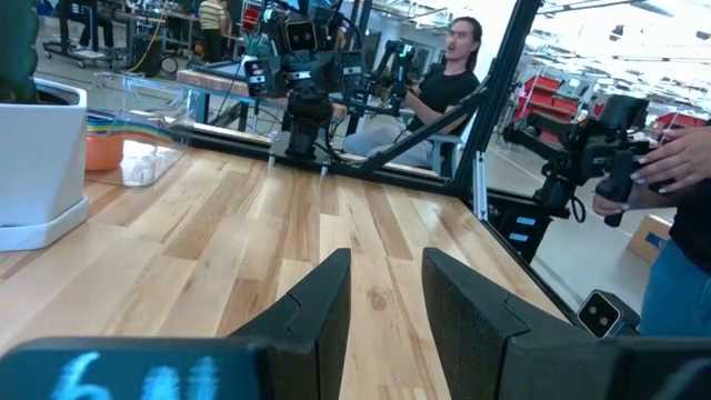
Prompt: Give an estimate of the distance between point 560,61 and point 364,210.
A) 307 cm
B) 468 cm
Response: B

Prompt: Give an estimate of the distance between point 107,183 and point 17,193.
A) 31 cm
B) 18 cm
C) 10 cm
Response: B

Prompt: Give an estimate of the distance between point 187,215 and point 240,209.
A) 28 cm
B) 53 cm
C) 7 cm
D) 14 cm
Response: C

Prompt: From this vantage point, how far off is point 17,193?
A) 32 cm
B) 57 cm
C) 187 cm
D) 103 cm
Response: A

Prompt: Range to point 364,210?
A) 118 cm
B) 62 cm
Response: B

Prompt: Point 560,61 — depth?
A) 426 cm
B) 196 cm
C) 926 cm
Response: A

